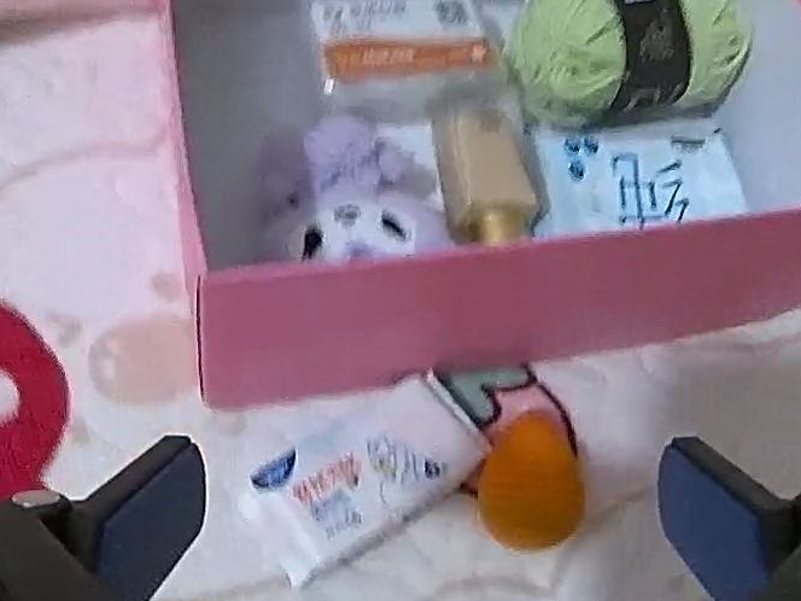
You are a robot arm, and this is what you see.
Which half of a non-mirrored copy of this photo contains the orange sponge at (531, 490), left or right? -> right
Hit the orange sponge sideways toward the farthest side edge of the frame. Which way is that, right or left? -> left
